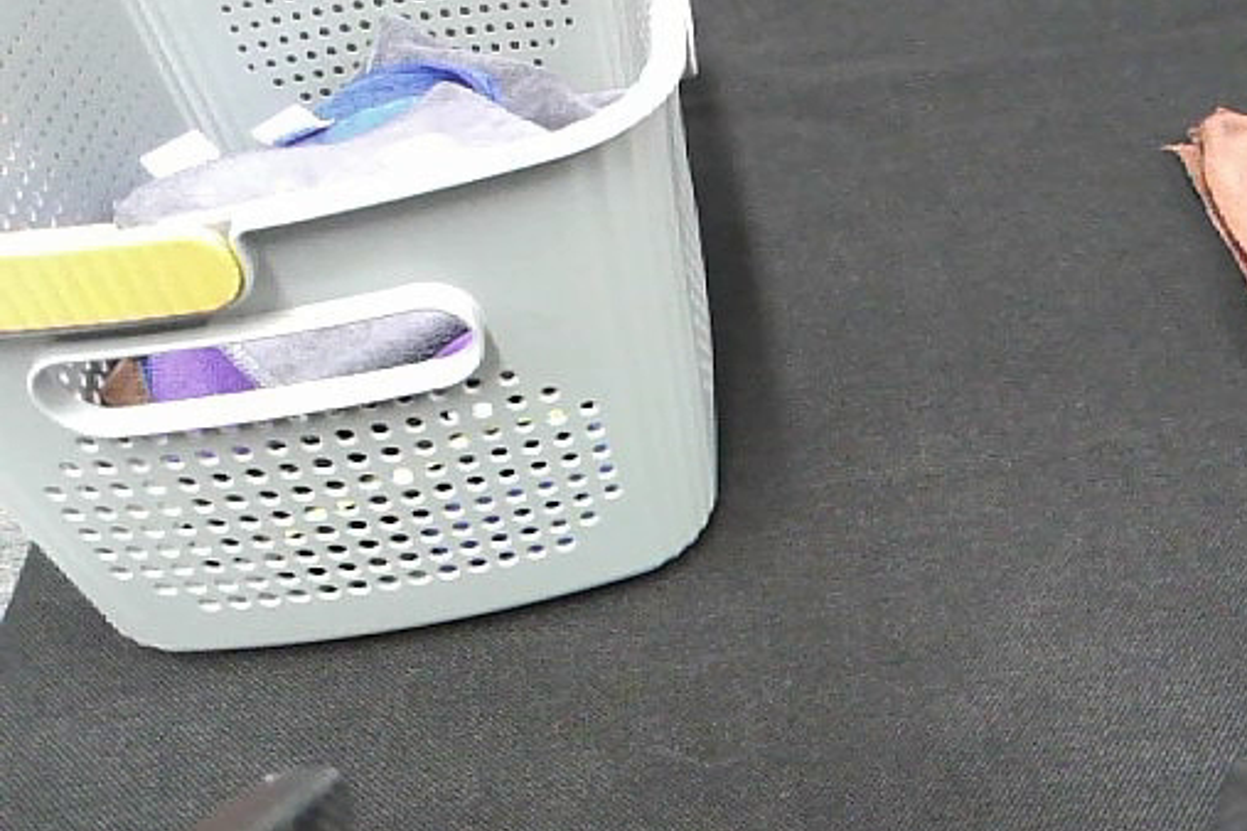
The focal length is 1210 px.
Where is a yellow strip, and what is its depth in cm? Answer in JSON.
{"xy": [111, 286], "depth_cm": 28.9}
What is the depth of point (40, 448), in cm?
33.8
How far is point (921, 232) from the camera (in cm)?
55.7
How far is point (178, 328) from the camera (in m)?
0.30
